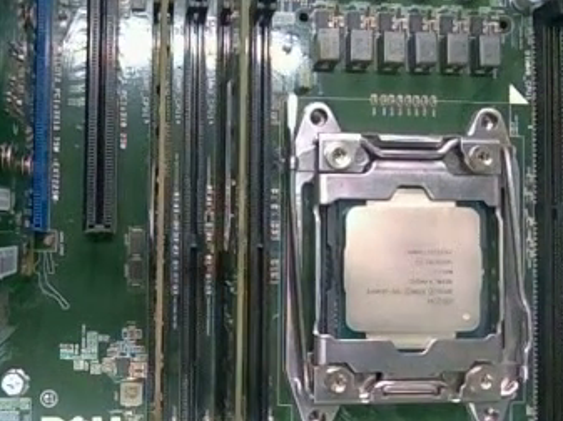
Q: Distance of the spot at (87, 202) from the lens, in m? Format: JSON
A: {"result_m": 0.195}
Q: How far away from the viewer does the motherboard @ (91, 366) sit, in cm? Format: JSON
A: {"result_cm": 19.7}
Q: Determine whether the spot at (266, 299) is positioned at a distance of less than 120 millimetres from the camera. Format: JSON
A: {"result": false}
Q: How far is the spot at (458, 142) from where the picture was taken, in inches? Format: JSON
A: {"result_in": 8.5}
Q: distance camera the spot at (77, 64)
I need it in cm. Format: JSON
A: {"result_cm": 20.0}
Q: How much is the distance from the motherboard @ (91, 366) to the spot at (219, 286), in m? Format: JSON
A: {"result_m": 0.046}
